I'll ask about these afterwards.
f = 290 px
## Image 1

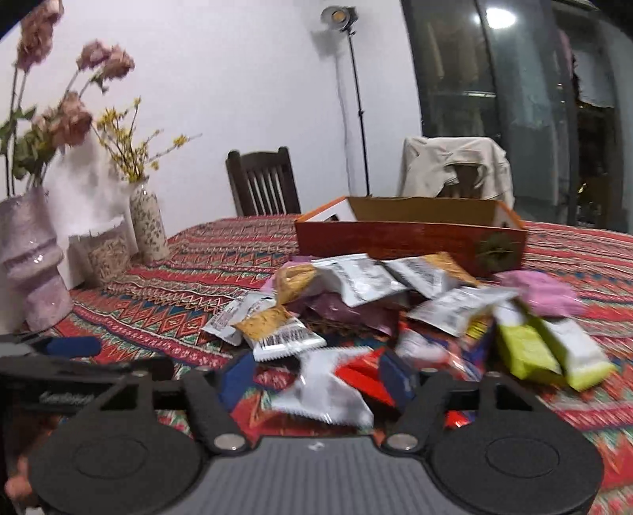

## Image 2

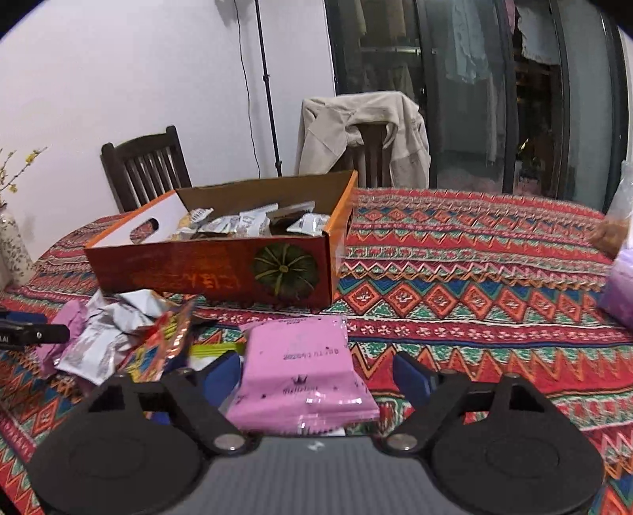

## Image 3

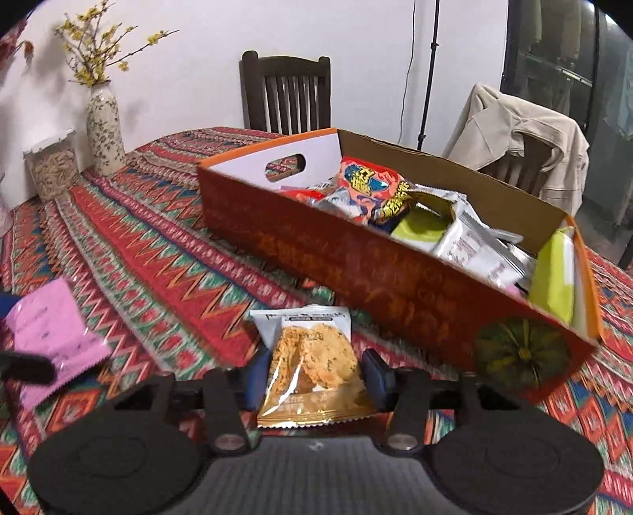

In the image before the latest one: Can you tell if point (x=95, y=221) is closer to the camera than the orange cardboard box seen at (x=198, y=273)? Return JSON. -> {"estimate": false}
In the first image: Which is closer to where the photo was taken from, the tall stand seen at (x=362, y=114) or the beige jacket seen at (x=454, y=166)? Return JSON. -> {"estimate": "beige jacket"}
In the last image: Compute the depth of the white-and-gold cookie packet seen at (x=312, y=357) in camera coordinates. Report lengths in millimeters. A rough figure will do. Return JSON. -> {"estimate_mm": 132}
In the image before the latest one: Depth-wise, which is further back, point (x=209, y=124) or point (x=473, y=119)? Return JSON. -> {"estimate": "point (x=473, y=119)"}
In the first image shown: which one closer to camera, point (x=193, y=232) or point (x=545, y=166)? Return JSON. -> {"estimate": "point (x=193, y=232)"}
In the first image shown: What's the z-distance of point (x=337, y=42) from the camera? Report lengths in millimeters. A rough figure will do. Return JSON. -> {"estimate_mm": 1402}
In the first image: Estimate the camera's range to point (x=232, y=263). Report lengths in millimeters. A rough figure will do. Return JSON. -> {"estimate_mm": 488}
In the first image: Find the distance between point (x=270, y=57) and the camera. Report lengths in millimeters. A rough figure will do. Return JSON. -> {"estimate_mm": 1041}
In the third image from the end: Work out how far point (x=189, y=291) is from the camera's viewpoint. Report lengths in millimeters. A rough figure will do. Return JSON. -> {"estimate_mm": 396}
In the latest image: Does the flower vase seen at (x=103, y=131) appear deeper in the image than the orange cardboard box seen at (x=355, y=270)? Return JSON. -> {"estimate": true}
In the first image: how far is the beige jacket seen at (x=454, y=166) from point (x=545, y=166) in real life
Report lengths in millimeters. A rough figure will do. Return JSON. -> {"estimate_mm": 1440}
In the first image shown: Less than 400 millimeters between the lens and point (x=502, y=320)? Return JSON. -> {"estimate": true}
